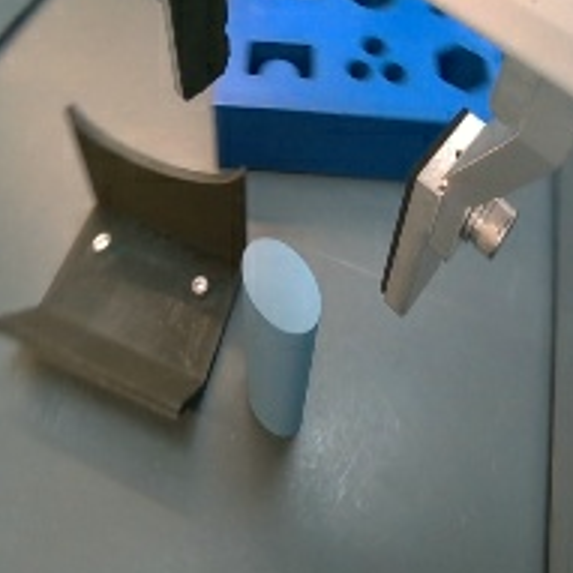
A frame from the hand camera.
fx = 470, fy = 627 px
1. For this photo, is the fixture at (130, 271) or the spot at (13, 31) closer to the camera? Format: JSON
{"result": "fixture at (130, 271)"}
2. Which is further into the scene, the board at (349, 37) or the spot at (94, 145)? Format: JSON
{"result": "board at (349, 37)"}
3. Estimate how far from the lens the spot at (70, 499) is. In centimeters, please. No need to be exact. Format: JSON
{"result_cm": 26}
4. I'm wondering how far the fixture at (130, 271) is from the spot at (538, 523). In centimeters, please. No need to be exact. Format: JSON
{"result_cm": 28}
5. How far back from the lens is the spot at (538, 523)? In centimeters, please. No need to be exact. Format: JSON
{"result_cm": 27}
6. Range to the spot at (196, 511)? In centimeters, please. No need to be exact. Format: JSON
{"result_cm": 27}
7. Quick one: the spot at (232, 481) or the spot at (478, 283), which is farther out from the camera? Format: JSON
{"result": "spot at (478, 283)"}
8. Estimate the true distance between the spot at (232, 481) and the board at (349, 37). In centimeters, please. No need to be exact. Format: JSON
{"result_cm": 26}
